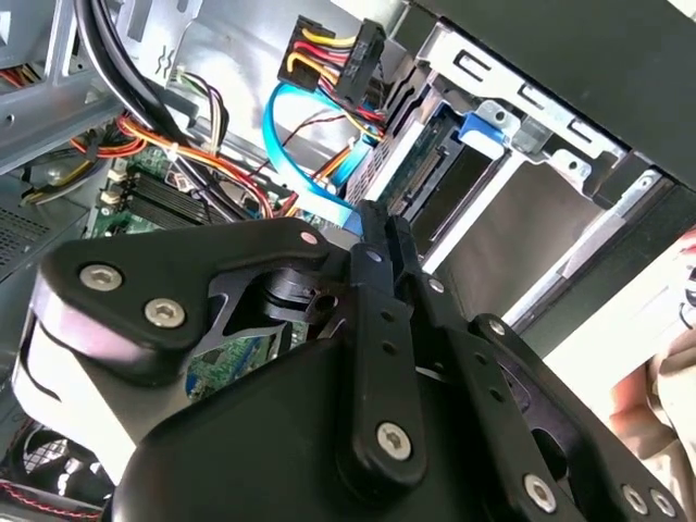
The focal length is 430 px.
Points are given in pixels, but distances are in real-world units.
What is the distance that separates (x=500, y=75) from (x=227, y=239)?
0.101 m

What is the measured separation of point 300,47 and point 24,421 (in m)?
0.364

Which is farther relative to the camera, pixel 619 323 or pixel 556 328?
pixel 619 323

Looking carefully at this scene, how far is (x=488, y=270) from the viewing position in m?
0.265

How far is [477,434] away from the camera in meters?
0.075

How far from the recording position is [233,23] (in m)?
0.279

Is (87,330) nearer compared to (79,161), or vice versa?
(87,330)

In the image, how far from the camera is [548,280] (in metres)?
0.180

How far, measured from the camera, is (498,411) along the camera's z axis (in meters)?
0.079

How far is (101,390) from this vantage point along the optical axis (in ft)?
0.218

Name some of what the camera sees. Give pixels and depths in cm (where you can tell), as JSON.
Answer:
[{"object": "blue flat cable", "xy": [276, 146]}, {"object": "disk", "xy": [420, 164], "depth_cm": 17.5}]

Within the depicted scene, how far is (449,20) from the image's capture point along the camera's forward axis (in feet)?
0.410

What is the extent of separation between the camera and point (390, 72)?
11.08 inches

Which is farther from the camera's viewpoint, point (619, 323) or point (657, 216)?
point (619, 323)

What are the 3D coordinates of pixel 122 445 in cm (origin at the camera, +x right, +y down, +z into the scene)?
(-3.4, 2.8, 6.4)

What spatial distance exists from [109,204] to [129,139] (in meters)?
0.064

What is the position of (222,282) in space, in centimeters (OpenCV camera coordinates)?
(-2.6, 0.5, 9.0)

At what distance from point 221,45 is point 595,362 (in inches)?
17.49
